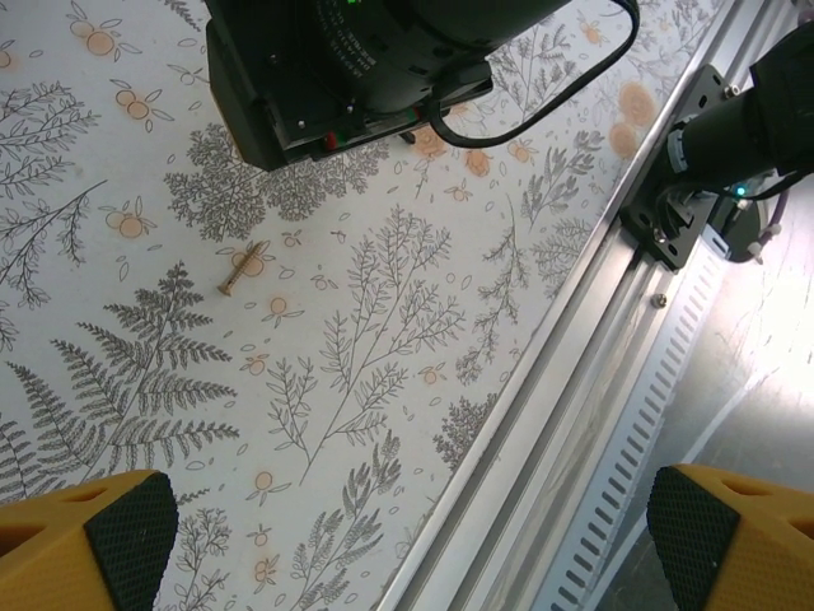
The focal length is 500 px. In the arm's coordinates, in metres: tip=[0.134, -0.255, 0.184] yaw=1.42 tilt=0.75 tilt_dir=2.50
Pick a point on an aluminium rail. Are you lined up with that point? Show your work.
Aluminium rail: pixel (598, 344)
Spot straight below the gripper: (272, 439)
Offset right in the picture ≈ 0.223 m
Offset up in the picture ≈ 0.057 m
Picture right, in the arm's axes = (cos(yaw), sin(yaw)) = (cos(1.42), sin(1.42)) = (0.150, 0.989)
Picture up, in the arm's axes = (-sin(yaw), cos(yaw)) = (-0.989, 0.150)
Move = offset right * picture right + offset up * picture up = 0.223 * (0.150, 0.989) + 0.057 * (-0.989, 0.150) = (-0.023, 0.229) m
Target = tip + move = (0.134, -0.255) + (-0.023, 0.229) = (0.111, -0.026) m
Distance to move = sqrt((-0.023)^2 + 0.229^2) = 0.230 m
Lined up (within 0.02 m)? 0.230 >= 0.02, so no
